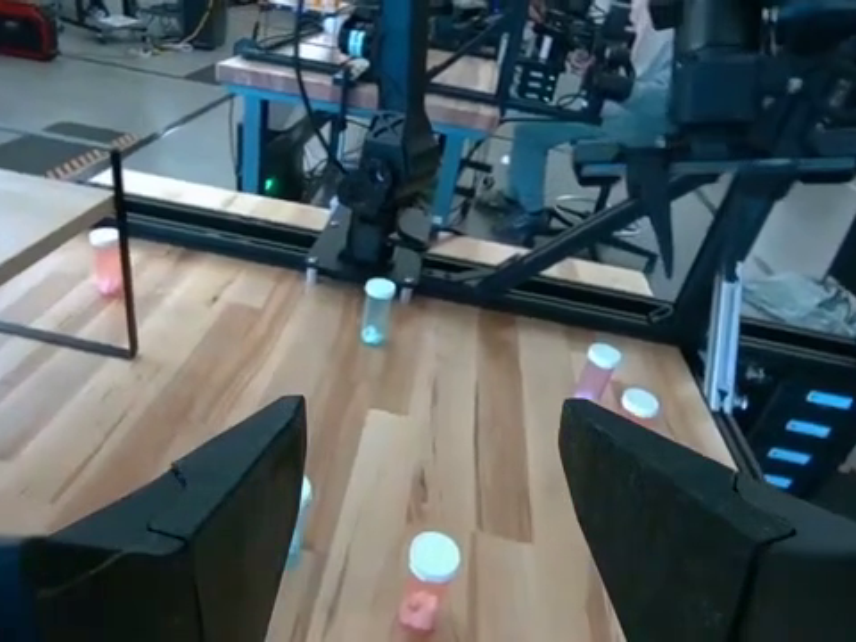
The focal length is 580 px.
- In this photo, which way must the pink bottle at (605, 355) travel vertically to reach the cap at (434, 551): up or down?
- down
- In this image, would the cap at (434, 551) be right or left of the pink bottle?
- left
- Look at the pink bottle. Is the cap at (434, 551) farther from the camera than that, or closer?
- closer
